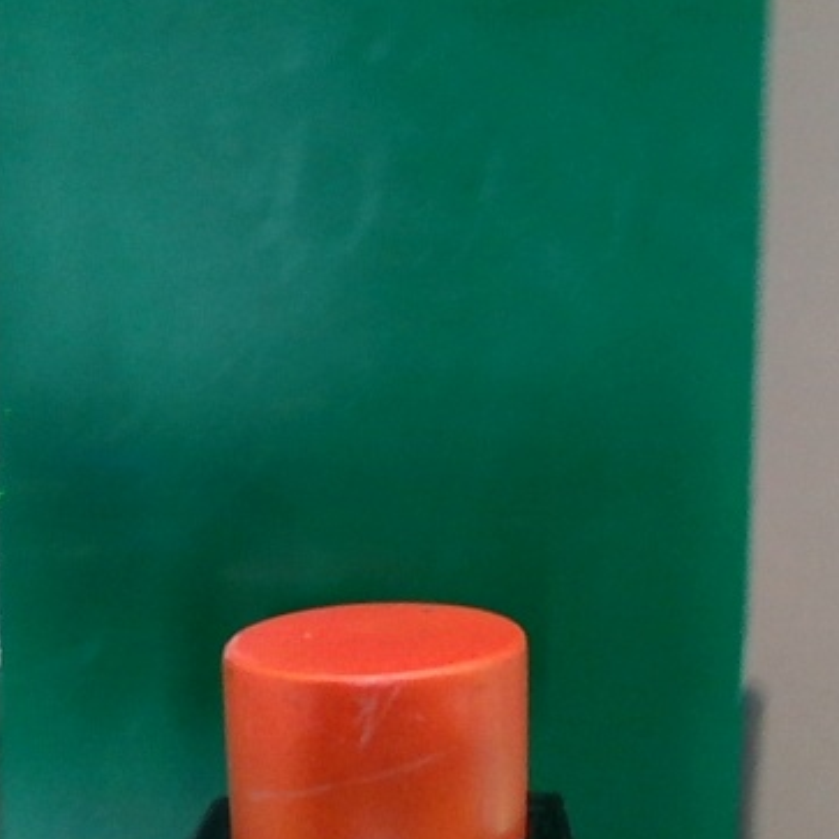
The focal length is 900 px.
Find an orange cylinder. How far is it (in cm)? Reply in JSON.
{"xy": [377, 715], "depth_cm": 11.8}
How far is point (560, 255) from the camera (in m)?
0.174
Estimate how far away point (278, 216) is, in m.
0.163
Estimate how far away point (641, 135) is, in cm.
17.4
